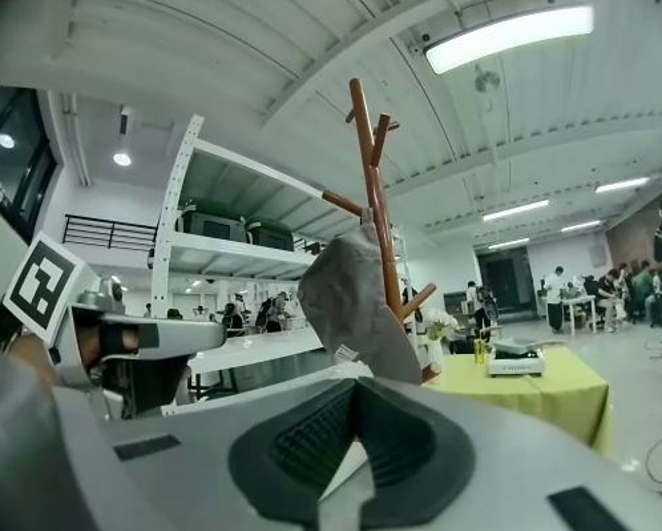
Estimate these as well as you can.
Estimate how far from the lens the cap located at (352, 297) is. 24.1 cm
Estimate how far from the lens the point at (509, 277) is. 390.3 cm
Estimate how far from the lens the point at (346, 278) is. 25.3 cm
